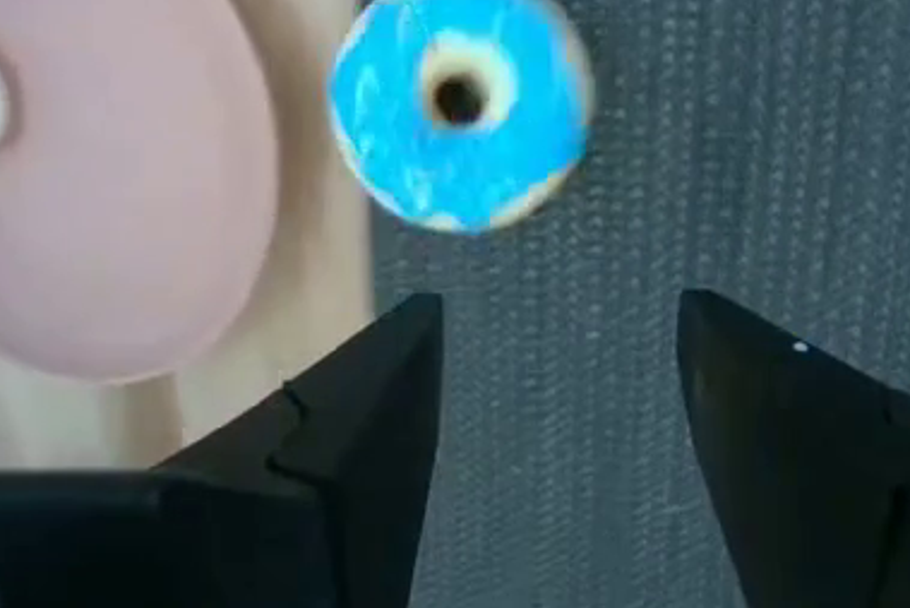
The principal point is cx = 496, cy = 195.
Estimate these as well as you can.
1. xyz of the blue-iced donut relative to the camera, in cm, axes x right, y up, z backward.
[-1.1, 3.5, -23.4]
